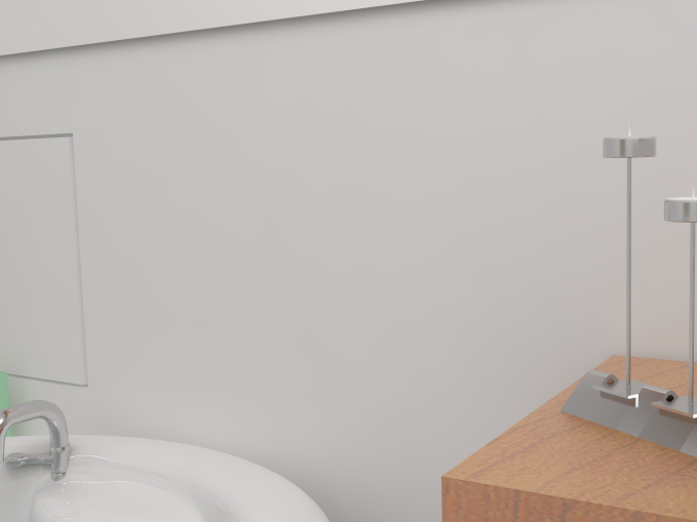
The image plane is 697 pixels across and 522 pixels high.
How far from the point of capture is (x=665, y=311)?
80 cm

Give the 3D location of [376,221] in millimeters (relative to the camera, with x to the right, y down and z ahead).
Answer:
(29, -42, 944)

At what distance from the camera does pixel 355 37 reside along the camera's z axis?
36.7 inches

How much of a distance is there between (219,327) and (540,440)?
1.84 ft

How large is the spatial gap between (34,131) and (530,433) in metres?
0.85

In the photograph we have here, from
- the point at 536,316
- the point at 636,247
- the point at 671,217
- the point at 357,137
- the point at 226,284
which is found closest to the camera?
the point at 671,217

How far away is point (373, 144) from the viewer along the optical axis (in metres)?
0.93

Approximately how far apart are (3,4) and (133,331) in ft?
1.53

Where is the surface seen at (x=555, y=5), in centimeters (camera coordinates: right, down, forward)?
(19, -23, 82)

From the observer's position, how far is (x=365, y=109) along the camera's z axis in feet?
3.07

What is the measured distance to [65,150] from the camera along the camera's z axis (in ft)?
3.85

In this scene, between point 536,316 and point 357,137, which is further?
point 357,137

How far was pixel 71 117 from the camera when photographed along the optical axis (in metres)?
1.16

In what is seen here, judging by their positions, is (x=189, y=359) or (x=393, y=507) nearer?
(x=393, y=507)

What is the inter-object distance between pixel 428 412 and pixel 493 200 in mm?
230

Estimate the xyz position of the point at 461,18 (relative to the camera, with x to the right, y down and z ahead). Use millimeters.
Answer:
(108, -232, 869)

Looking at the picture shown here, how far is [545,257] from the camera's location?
85 centimetres

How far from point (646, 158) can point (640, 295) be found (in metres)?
0.12

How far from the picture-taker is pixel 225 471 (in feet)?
3.15

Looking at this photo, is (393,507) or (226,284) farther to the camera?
(226,284)

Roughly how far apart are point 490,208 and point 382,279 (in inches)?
5.6

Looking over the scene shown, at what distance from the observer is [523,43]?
0.84 metres

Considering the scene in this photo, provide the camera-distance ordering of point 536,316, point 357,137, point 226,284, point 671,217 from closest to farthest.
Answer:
1. point 671,217
2. point 536,316
3. point 357,137
4. point 226,284
